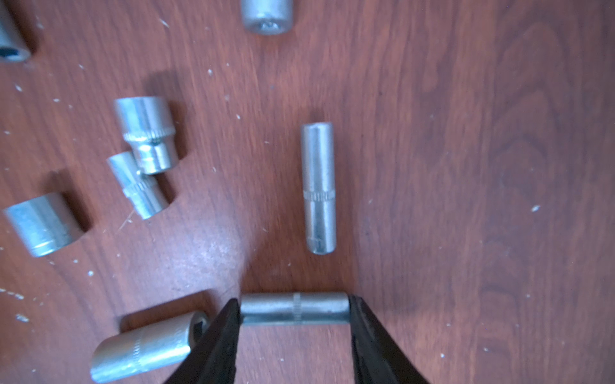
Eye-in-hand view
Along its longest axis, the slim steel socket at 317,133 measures 4 cm.
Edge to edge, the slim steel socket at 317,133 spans 1 cm.
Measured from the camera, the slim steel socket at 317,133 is 7 cm away.
